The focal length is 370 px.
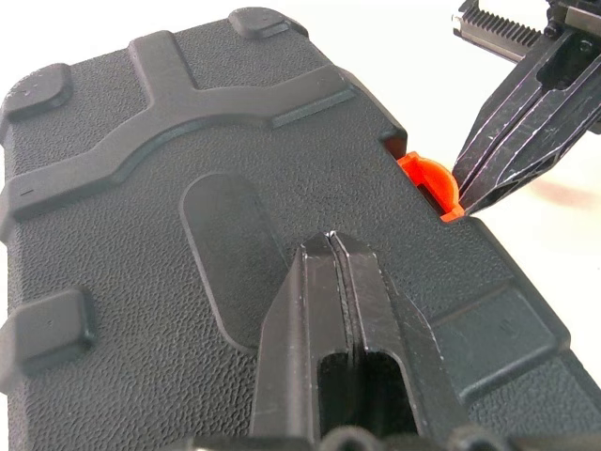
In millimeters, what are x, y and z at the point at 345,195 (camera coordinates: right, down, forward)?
(13, -9, 112)

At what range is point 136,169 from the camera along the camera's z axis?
0.394 ft

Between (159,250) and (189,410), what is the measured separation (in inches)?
1.72

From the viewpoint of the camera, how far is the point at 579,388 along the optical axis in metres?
0.086

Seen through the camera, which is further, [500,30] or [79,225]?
[500,30]

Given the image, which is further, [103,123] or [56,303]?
[103,123]

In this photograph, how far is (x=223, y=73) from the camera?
141mm

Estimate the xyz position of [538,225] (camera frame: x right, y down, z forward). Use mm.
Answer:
(104, 0, 163)

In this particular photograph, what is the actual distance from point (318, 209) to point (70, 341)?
74mm

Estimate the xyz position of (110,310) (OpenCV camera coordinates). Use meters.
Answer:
(-0.051, 0.022, 0.099)

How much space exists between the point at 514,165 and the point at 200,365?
10.9 cm

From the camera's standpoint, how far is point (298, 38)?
14.9 cm

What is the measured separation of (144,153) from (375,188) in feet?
0.248

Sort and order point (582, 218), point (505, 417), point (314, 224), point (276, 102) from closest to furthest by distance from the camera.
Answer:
point (505, 417)
point (314, 224)
point (276, 102)
point (582, 218)

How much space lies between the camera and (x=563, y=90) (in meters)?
0.113

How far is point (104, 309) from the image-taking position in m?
0.099

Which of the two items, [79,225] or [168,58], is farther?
[168,58]

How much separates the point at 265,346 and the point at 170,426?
4.1cm

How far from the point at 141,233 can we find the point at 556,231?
16.6cm

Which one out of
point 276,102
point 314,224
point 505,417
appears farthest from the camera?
point 276,102

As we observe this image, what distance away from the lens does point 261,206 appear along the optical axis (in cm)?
11.2

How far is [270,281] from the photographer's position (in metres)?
0.100

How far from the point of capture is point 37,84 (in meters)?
0.141
